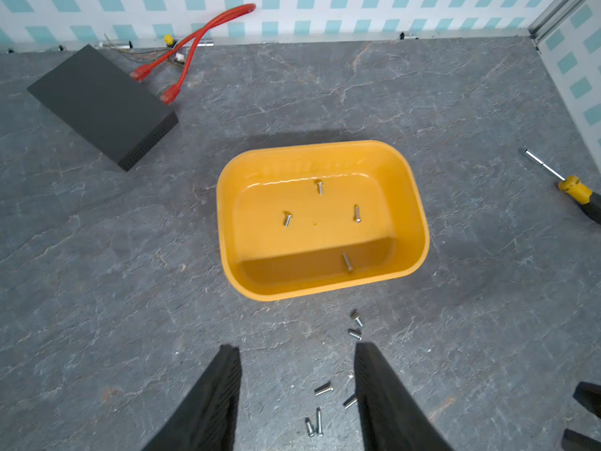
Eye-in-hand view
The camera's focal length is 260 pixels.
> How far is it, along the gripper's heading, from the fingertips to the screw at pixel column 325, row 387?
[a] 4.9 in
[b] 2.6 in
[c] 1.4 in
a
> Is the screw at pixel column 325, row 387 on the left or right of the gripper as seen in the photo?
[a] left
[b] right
b
